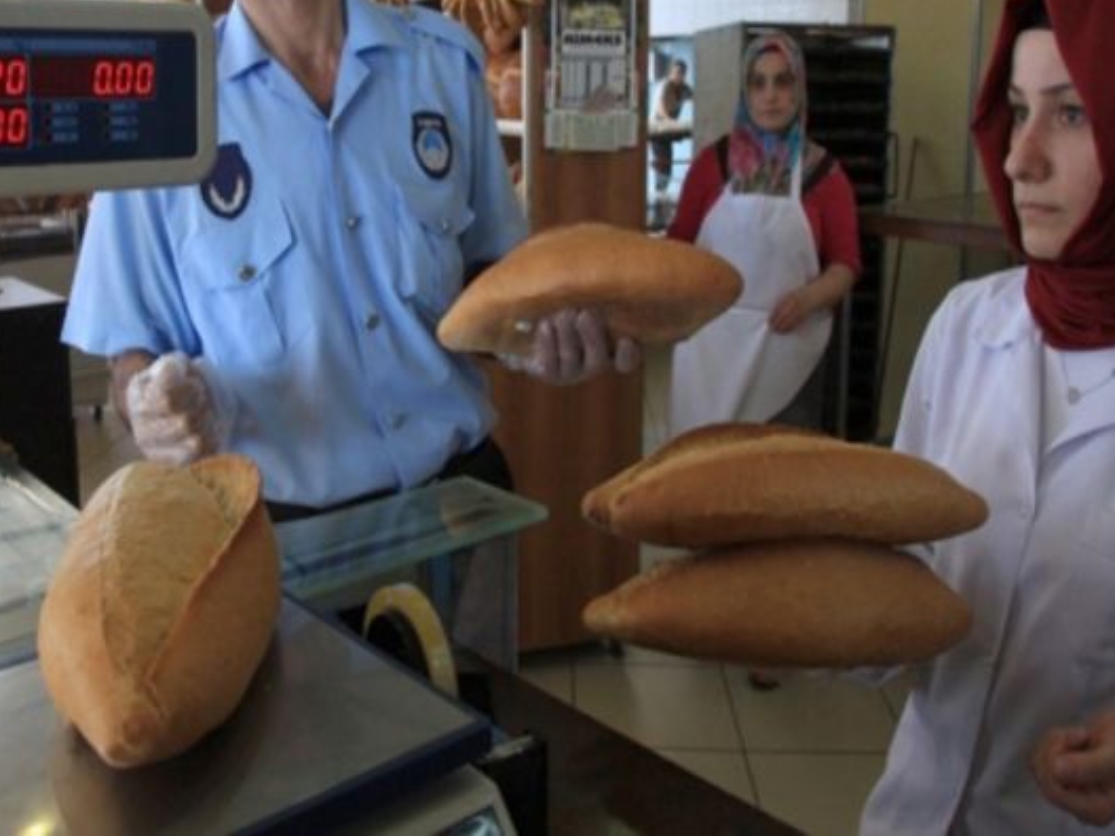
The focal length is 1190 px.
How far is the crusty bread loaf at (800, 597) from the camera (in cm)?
95.3
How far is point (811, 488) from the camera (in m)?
0.952
